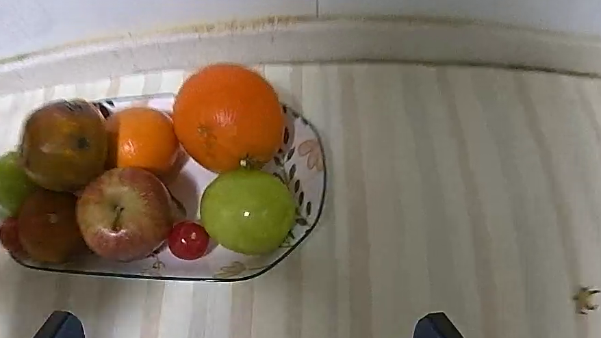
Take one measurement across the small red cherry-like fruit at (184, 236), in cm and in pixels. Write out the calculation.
Actual span ≈ 2.9 cm
Edge pixels: (176, 223), (199, 258)
Span in pixels = √((199 − 176)² + (258 − 223)²) = 42 px
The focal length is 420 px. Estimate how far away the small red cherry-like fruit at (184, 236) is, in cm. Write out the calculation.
Depth = focal length × actual span ÷ span in pixels = 420 × 2.9 ÷ 42 = 29.0 cm
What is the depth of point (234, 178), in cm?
27.0
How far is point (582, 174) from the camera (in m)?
0.29
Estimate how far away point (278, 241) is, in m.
0.27
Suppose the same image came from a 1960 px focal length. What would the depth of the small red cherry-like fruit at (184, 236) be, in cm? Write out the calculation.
Depth = focal length × actual span ÷ span in pixels = 1960 × 2.9 ÷ 42 = 135.3 cm
